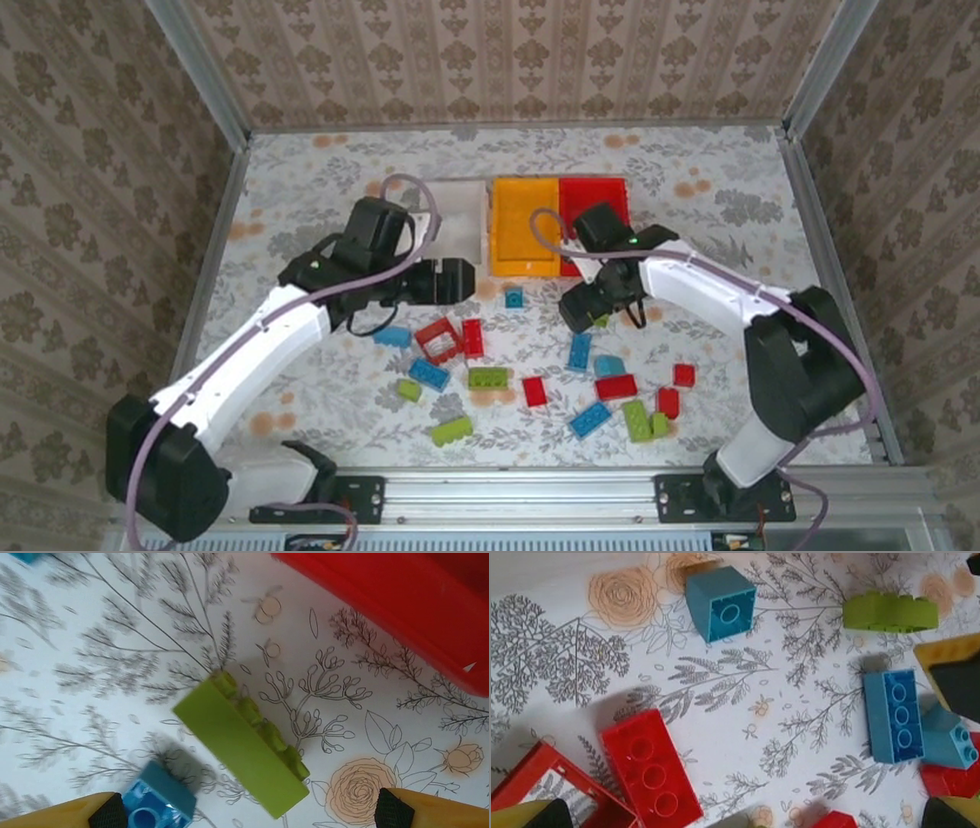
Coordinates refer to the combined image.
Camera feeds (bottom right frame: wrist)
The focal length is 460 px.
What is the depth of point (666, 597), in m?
0.274
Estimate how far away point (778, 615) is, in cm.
30.9
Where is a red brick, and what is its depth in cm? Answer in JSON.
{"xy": [652, 776], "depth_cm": 23.8}
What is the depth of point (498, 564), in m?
0.199
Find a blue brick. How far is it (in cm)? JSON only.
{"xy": [892, 712], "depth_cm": 31.9}
